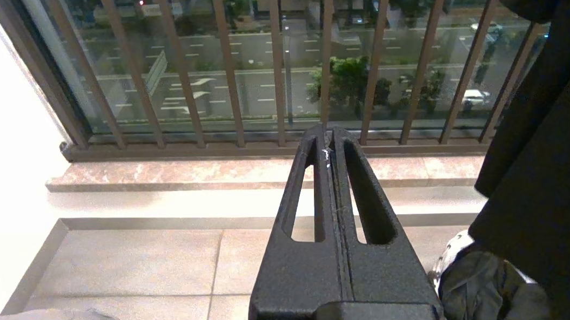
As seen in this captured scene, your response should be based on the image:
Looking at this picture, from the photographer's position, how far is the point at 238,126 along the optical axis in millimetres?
1085

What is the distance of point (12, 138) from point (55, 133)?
0.12 meters

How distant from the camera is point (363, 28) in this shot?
0.88 m

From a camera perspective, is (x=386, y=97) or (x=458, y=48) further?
(x=386, y=97)

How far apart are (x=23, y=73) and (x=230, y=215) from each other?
0.74 m

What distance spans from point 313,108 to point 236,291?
637 millimetres

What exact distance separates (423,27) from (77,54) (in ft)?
2.96

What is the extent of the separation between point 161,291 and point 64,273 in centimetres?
35.4

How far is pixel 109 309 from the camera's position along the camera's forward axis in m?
1.13

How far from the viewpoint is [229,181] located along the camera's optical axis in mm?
1113

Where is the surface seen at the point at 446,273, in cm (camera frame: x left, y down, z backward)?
(-39.9, 28.1, -86.6)

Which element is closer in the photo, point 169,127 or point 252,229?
point 169,127

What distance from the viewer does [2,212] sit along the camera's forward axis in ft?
3.48

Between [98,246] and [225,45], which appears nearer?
[225,45]

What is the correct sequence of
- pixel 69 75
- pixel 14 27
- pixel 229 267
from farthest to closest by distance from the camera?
1. pixel 229 267
2. pixel 69 75
3. pixel 14 27

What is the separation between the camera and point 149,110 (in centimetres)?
105.2

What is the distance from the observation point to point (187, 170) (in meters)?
1.15

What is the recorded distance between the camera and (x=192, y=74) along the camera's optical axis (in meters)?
0.99

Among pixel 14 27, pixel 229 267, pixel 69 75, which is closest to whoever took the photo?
pixel 14 27

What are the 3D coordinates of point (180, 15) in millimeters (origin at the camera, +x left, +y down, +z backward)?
(257, -355, -867)

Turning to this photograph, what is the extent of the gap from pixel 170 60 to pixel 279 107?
32.5cm

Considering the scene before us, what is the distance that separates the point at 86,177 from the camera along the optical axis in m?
1.14

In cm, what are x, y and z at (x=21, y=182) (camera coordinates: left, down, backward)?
(82.1, 6.9, -111.7)
